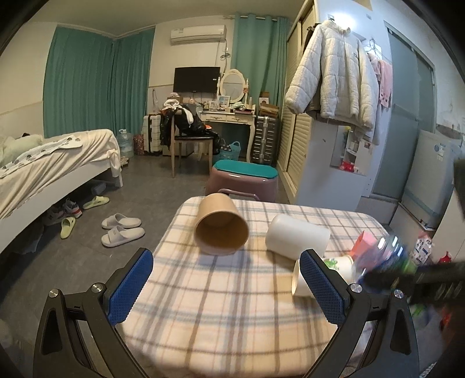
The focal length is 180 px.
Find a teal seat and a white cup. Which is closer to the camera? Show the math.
Teal seat: pixel (226, 166), depth ≈ 86.1 cm
White cup: pixel (289, 236), depth ≈ 28.2 cm
Comparison: 28.2 < 86.1
Closer to the camera: white cup
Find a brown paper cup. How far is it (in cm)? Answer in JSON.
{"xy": [220, 228], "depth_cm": 34.5}
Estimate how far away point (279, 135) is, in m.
2.266
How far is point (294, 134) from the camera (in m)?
1.773
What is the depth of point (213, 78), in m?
2.234
